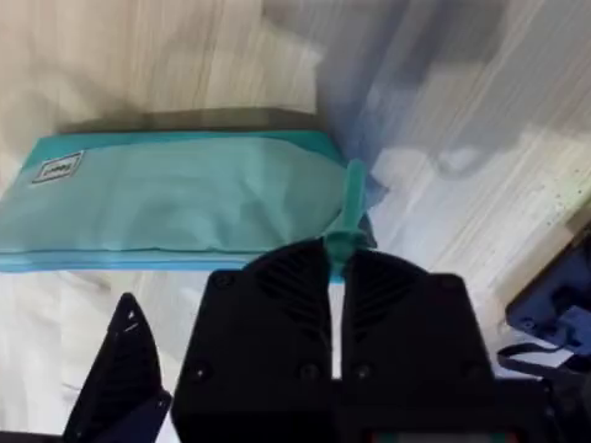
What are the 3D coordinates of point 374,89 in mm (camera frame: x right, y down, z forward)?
(44, -73, 245)

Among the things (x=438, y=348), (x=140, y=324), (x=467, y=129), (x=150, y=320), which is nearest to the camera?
(x=438, y=348)

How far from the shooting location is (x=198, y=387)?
10.7 centimetres

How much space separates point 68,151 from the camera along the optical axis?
11.65 inches

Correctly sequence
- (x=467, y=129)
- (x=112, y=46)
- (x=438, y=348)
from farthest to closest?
(x=112, y=46), (x=467, y=129), (x=438, y=348)

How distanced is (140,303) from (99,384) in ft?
0.461

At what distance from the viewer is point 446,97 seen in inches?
9.37

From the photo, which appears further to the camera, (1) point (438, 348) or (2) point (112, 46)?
(2) point (112, 46)

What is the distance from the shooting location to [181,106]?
28.2cm

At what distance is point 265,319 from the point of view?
12.6cm

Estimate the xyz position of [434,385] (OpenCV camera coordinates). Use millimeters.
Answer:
(32, 38, 102)

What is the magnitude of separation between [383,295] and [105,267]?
0.159 m

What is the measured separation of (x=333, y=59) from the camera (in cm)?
24.2

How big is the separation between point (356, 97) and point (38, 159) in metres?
0.206

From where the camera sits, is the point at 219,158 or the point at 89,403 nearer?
the point at 219,158

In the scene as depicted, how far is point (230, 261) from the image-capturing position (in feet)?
0.724

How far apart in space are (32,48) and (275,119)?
153mm

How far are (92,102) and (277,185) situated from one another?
0.487 ft

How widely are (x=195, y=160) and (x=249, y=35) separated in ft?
0.244

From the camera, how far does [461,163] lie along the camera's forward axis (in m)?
0.258

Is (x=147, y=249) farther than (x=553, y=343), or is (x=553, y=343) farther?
(x=553, y=343)

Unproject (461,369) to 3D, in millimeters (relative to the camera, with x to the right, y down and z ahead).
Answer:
(40, 36, 106)

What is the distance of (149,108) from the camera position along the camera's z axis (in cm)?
28.9
